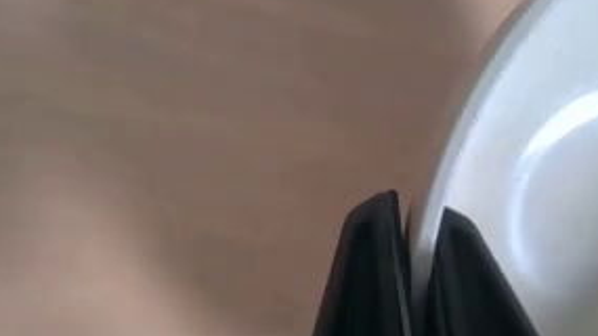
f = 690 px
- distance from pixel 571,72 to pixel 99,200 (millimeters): 102
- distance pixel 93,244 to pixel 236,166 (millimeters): 35
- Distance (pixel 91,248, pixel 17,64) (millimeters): 36
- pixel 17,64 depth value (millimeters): 131
